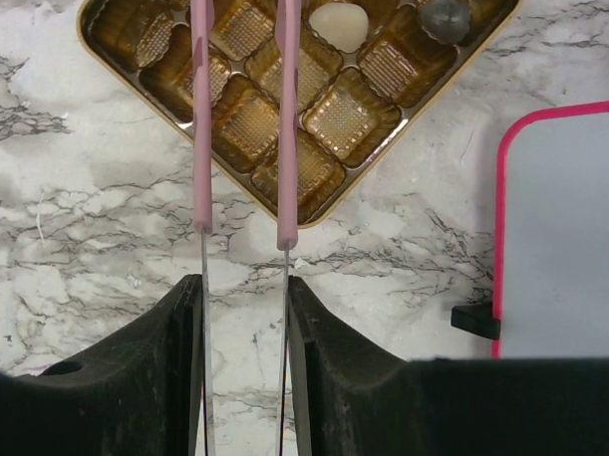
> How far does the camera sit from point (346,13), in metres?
0.249
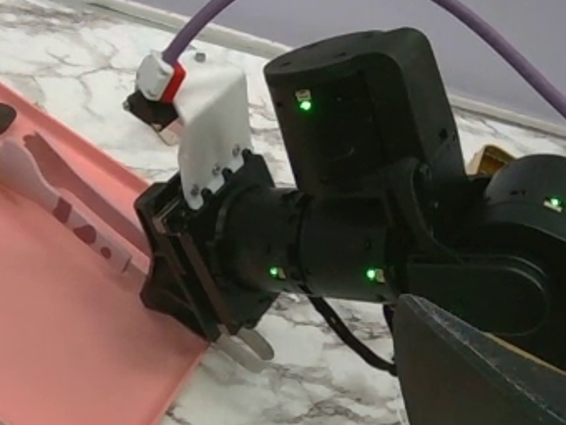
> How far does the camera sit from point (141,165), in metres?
0.579
